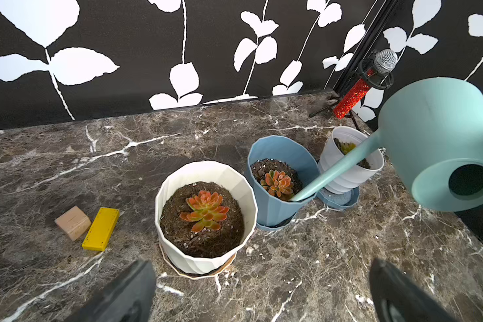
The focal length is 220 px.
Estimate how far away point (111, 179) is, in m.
0.408
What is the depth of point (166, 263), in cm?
34.4
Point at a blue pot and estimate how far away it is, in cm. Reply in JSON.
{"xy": [272, 147], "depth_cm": 44.3}
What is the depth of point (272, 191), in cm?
39.5
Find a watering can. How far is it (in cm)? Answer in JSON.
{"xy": [437, 135], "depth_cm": 27.3}
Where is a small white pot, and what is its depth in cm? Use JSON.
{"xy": [206, 171], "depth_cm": 35.2}
